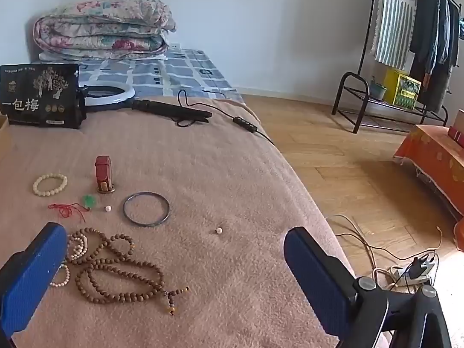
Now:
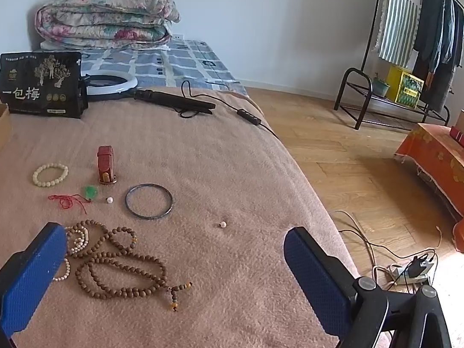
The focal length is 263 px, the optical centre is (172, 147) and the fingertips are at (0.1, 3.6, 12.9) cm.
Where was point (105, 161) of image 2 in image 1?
[103, 171]
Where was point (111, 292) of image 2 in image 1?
[109, 297]
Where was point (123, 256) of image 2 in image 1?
[121, 262]
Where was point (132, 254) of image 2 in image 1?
[130, 260]
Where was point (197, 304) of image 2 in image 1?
[193, 308]
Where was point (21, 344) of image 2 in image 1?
[22, 345]
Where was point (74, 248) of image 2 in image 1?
[73, 255]
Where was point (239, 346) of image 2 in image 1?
out of view
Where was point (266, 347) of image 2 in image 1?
out of view
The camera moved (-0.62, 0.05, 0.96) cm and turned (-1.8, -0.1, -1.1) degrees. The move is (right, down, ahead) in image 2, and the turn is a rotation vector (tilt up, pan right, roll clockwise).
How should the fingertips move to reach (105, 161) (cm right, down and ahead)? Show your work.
Match in image 1: (103, 171)
Lens distortion: small
Without the rotation = (103, 171) rotated by (1.8, 0.1, 1.1) degrees = (103, 161)
Parallax in x = 103 - 105 = -2 px, too small to triangulate
Depth by eye ≈ 37.8 cm
Right of the camera ≈ -9.9 cm
Down from the camera ≈ 2.0 cm
From the fingertips = (right, down, depth) - fingertips = (-9.9, 2.0, 37.8) - (0.1, 3.6, 12.9) = (-10.0, -1.6, 24.9) cm
Between the fingers? no
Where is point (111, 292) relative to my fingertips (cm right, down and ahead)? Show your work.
Match in image 1: (109, 297)
Lens distortion: too large to triangulate
Depth by eye ≈ 24.7 cm
Right of the camera ≈ -6.5 cm
Down from the camera ≈ 15.5 cm
From the fingertips = (right, down, depth) - fingertips = (-6.5, 15.5, 24.7) - (0.1, 3.6, 12.9) = (-6.6, 11.9, 11.8) cm
Between the fingers? no
